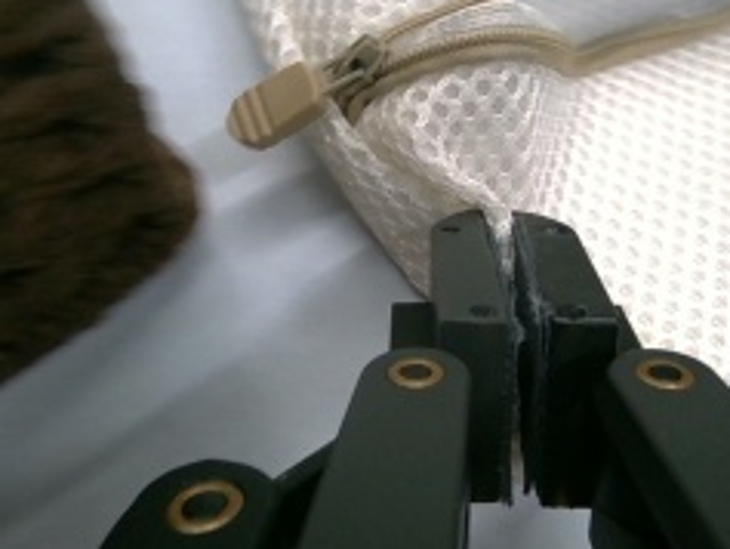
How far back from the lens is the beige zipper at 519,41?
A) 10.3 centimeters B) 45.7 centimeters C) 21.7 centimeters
A)
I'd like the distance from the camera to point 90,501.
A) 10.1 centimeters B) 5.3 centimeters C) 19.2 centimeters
A)
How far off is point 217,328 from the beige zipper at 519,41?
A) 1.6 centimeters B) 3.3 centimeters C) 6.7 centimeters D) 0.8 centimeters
C)
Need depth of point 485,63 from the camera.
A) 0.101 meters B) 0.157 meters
A)
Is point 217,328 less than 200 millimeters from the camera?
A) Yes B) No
A)
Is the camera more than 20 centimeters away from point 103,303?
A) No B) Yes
A)
